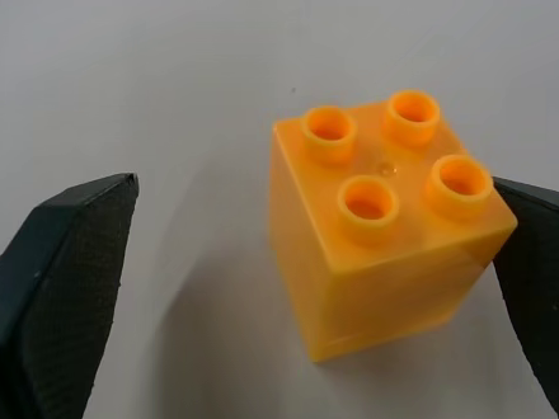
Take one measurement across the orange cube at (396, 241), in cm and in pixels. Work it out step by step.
Actual size ≈ 4.6 cm
Edges: (351, 109), (426, 328)
Apparent size = √((426 − 351)² + (328 − 109)²) = 231 px
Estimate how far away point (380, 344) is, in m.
0.098
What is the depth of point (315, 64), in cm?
15.7
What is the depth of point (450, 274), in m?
0.085
